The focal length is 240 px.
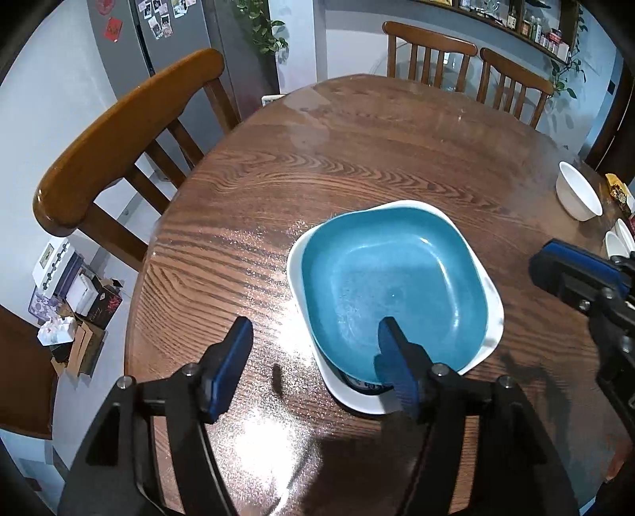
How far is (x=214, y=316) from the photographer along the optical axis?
0.18 meters

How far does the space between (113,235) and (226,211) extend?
156 mm

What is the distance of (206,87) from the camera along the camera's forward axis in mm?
356

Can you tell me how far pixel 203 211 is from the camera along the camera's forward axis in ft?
0.80

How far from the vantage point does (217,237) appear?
0.22 metres

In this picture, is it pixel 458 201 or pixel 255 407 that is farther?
pixel 458 201

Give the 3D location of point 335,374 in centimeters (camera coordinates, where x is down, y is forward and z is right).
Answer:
(7.2, 14.1, 1.1)

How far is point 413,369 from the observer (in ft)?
0.25

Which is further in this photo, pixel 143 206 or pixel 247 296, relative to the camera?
pixel 143 206

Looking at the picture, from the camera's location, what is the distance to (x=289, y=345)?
0.17 m

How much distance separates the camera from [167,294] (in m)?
0.20

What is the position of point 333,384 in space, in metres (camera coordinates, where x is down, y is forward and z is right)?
(0.076, 0.134, 0.009)

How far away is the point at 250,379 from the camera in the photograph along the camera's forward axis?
159 mm

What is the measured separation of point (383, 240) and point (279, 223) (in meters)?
0.10

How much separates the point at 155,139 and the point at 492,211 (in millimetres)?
498

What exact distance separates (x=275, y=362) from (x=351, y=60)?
1479 millimetres

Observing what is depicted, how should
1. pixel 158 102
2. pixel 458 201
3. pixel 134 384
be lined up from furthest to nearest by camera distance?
pixel 158 102 → pixel 458 201 → pixel 134 384
